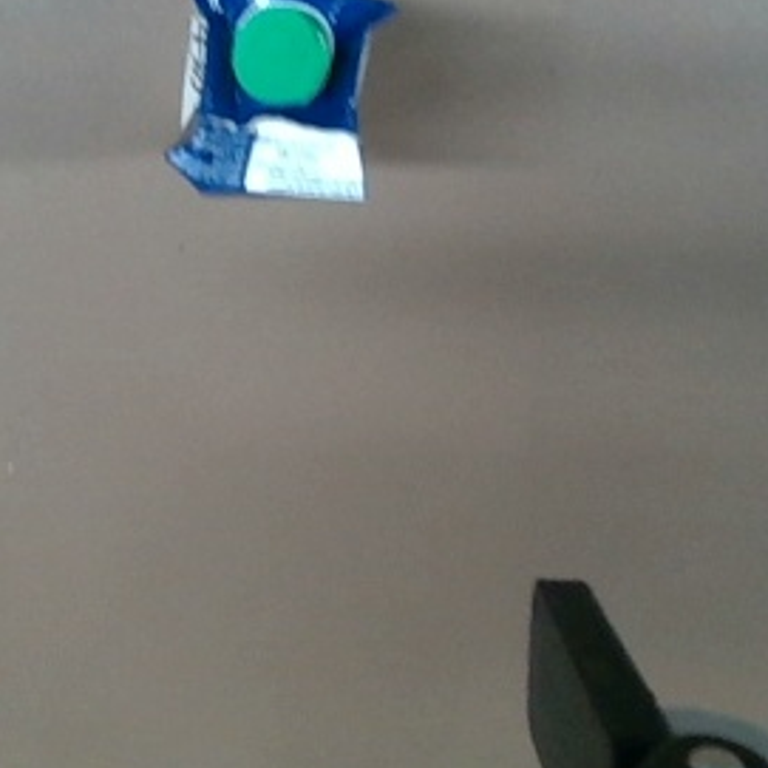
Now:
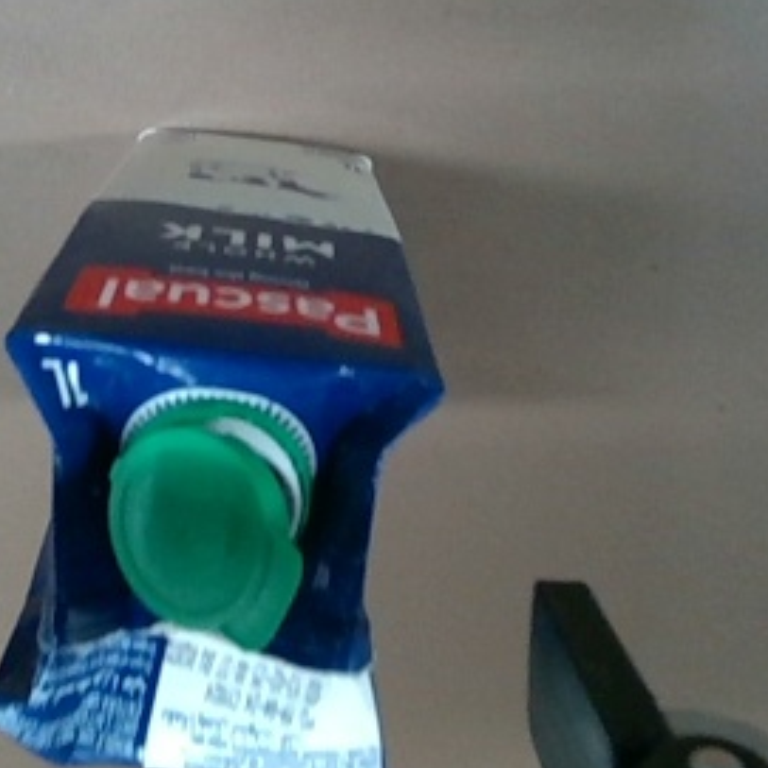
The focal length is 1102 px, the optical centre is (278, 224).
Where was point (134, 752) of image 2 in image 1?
[240, 184]
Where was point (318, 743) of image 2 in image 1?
[333, 177]
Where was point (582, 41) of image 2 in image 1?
out of view
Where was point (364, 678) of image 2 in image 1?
[353, 139]
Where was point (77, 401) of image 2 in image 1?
[216, 9]
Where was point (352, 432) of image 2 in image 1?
[351, 31]
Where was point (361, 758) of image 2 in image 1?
[353, 185]
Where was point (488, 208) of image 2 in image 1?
[443, 30]
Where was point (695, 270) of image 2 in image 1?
[581, 77]
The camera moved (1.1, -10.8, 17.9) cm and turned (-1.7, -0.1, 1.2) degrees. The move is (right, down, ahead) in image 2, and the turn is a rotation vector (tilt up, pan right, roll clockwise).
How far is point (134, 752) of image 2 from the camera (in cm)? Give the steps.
In image 1: (240, 184)
Lens distortion: small
Corrected for the turn = (240, 184) rotated by (1.7, 0.1, -1.2) degrees = (241, 152)
Parallax in y = 152 − 752 = -600 px
Pixels from centre = 152 − 224 = -72 px
Depth = (focal length × move down − pixels from centre × move ahead) ÷ parallax = (1102 × (-10.8) − (-72) × 17.9) ÷ (-600) = (-11901.6 − (-1288.8)) ÷ (-600) = -10612.8 ÷ (-600) = 17.7 cm
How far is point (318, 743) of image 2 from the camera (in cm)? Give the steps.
In image 1: (333, 177)
Lens distortion: small
Corrected for the turn = (333, 177) rotated by (1.7, 0.1, -1.2) degrees = (334, 143)
Parallax in y = 143 − 743 = -600 px
Pixels from centre = 143 − 224 = -81 px
Depth = (focal length × move down − pixels from centre × move ahead) ÷ parallax = (1102 × (-10.8) − (-81) × 17.9) ÷ (-600) = (-11901.6 − (-1449.9)) ÷ (-600) = -10451.7 ÷ (-600) = 17.4 cm
